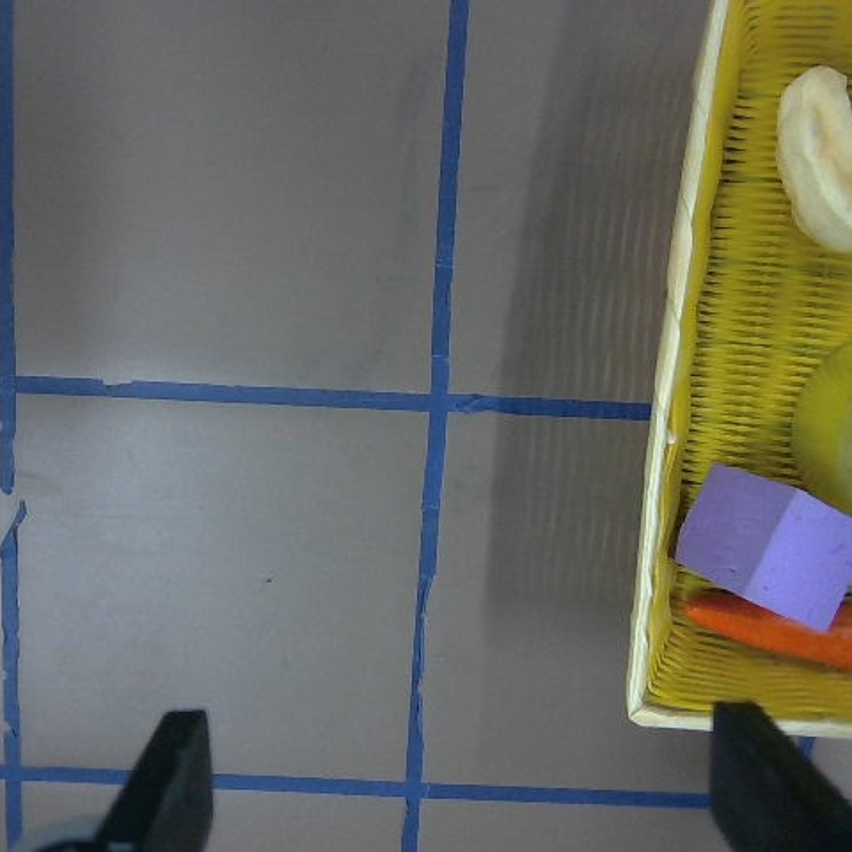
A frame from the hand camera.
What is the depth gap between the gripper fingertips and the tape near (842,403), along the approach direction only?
About 27.8 cm.

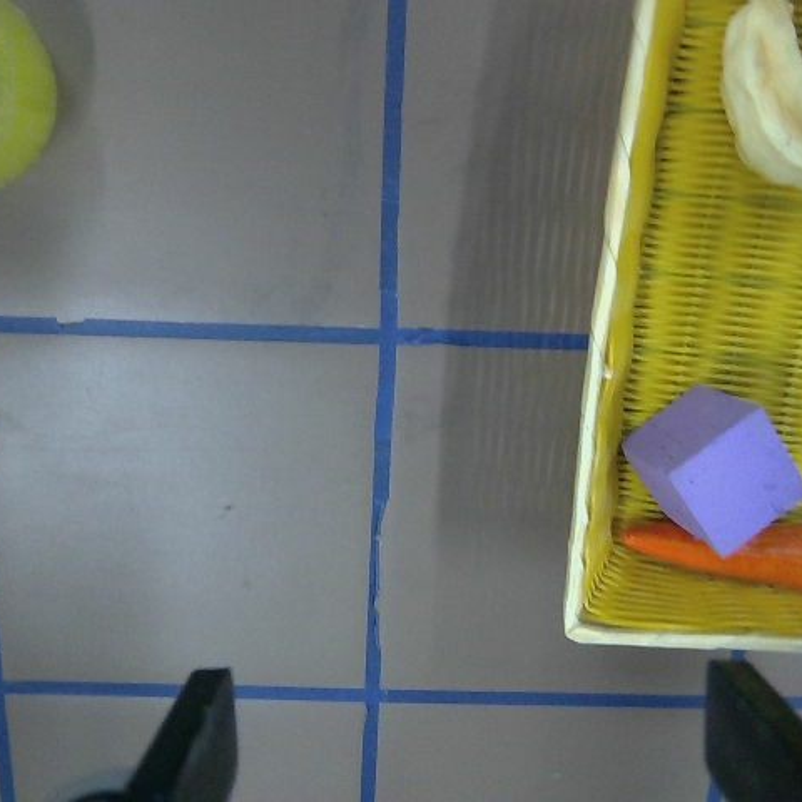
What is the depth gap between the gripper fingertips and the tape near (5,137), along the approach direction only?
About 25.2 cm.

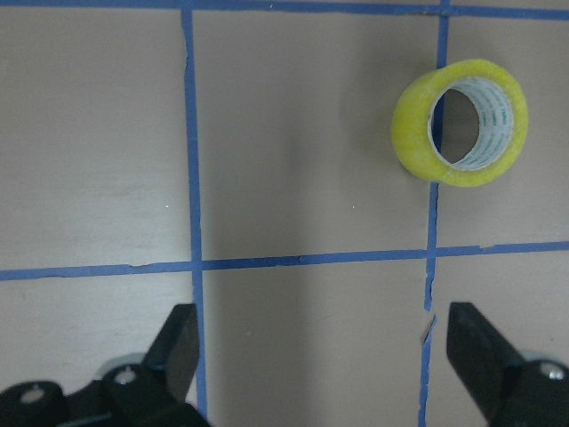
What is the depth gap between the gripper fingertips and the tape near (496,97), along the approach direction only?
About 23.1 cm.

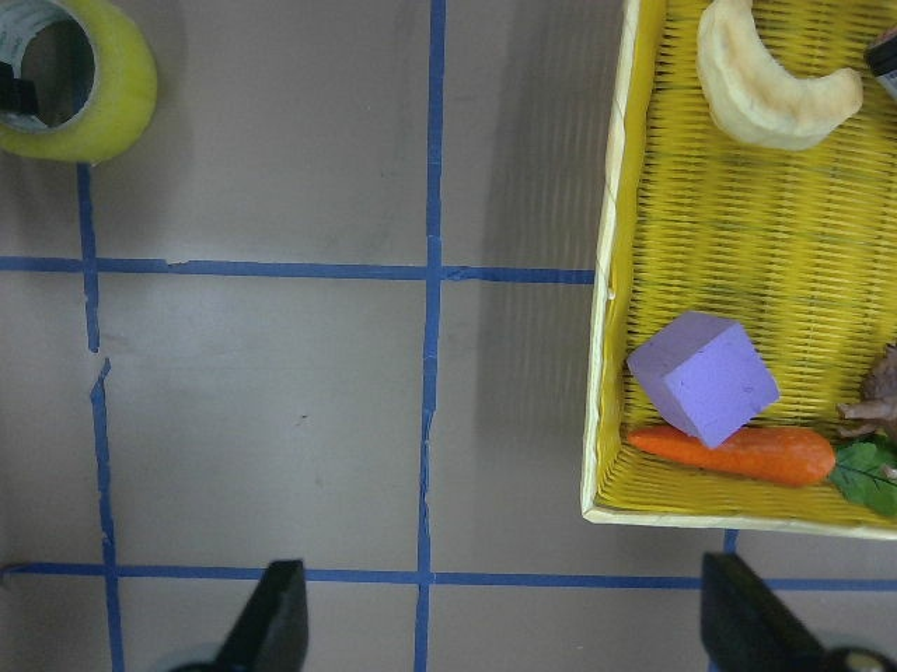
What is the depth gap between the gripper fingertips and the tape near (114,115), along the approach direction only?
About 27.0 cm.

